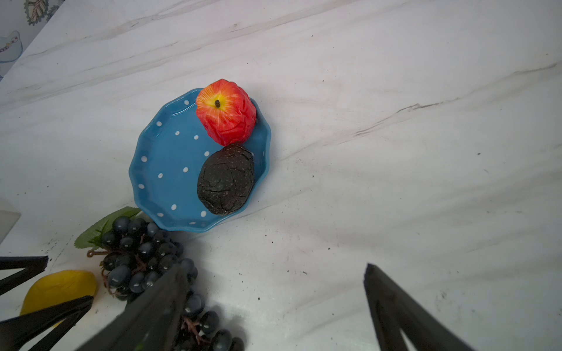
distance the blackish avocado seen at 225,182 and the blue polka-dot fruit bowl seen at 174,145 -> approx. 5.5 inches
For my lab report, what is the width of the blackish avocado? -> approx. 2.2 inches
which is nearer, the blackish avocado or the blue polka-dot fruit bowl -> the blackish avocado
